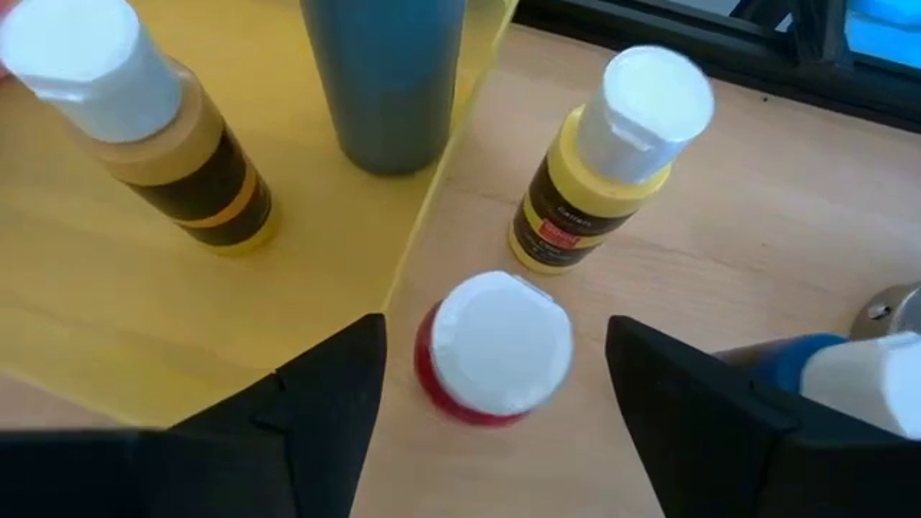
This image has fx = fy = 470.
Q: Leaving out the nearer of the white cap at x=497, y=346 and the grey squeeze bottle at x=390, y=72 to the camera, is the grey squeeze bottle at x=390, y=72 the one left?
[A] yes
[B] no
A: [A]
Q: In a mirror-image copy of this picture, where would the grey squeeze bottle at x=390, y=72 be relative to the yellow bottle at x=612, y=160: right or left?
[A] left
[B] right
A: [B]
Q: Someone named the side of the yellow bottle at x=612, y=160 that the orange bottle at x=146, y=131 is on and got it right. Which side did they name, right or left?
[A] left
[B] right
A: [A]
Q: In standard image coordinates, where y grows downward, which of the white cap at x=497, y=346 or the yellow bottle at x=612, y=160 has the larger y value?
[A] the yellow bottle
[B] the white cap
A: [B]
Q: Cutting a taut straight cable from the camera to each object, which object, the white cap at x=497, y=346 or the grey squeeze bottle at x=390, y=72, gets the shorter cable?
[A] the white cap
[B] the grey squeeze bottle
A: [A]
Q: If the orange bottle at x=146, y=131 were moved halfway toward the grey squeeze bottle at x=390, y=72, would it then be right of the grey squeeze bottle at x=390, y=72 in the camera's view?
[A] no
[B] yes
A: [A]
